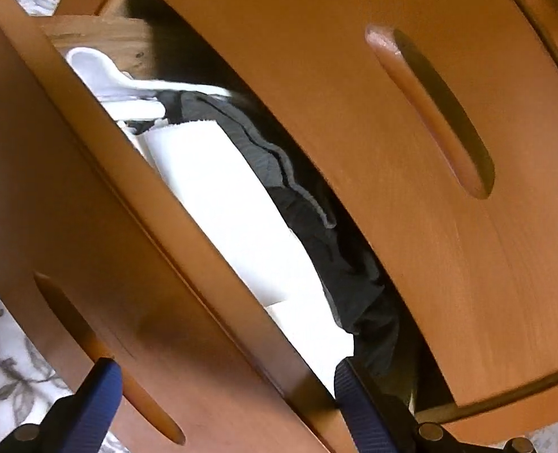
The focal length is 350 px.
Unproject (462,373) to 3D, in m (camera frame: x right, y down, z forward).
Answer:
(0.129, 0.093, 0.198)

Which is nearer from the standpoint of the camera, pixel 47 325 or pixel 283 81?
pixel 47 325

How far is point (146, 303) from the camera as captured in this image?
3.98 inches

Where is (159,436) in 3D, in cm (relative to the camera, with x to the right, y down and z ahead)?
(-5.7, 10.5, 14.3)

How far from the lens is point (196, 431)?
0.125m

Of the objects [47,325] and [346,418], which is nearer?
[346,418]

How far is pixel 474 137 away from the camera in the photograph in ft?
0.491

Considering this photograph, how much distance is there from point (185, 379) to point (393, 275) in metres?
0.133

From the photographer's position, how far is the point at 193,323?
9.7 cm

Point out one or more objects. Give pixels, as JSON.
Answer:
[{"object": "clothes", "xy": [296, 187]}]

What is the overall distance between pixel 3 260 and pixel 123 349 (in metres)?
0.083

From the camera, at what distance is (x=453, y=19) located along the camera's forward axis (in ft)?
0.427

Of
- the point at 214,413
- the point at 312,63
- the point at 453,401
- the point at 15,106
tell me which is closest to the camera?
the point at 15,106

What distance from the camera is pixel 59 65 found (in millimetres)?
85

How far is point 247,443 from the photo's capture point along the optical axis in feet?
0.380

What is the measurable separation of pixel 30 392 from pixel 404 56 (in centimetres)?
38.1

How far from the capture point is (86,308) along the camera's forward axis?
11.6 centimetres

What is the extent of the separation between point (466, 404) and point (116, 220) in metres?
0.253
